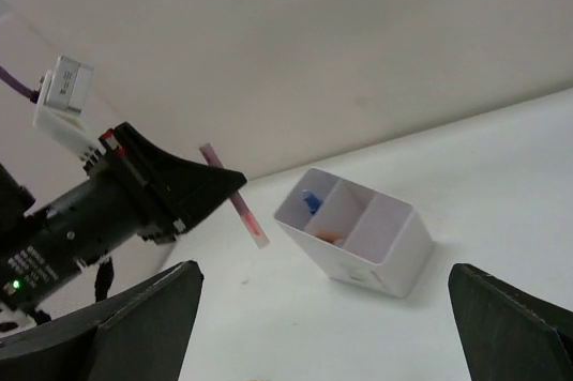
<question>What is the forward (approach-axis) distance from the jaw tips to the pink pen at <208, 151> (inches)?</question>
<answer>Something like 9.0 inches.</answer>
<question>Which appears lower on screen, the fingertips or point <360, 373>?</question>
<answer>In the picture, point <360, 373> appears lower than the fingertips.</answer>
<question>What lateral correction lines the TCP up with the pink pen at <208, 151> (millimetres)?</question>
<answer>My estimate is 111 millimetres to the left.</answer>
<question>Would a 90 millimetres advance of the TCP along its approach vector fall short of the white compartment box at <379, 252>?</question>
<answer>Yes</answer>
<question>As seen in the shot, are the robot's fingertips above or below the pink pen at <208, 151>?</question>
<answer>The robot's fingertips appear below the pink pen at <208, 151> in the shot.</answer>
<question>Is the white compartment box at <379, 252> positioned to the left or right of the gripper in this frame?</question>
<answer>The white compartment box at <379, 252>? right.</answer>
